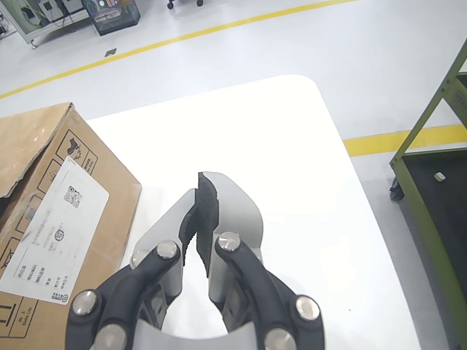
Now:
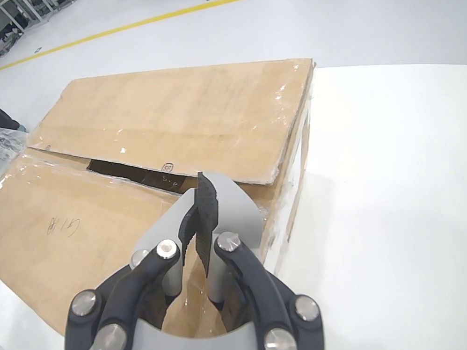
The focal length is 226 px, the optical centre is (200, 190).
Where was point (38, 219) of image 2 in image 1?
out of view
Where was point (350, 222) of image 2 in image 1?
hidden
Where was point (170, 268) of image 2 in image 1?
on the gripper
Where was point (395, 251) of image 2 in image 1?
hidden
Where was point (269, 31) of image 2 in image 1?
[163, 77]
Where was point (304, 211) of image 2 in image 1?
[141, 216]
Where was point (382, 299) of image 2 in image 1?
[196, 269]
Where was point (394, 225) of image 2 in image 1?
hidden
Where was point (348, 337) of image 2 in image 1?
[174, 308]
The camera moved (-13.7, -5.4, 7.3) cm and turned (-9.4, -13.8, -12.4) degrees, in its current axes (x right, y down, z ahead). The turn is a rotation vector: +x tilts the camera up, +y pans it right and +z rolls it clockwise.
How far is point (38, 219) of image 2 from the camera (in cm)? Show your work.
In image 1: out of view, so can't triangulate
Depth by eye: about 20.1 cm
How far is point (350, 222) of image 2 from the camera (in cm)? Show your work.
In image 1: hidden, so can't triangulate
Depth by eye: about 25.2 cm
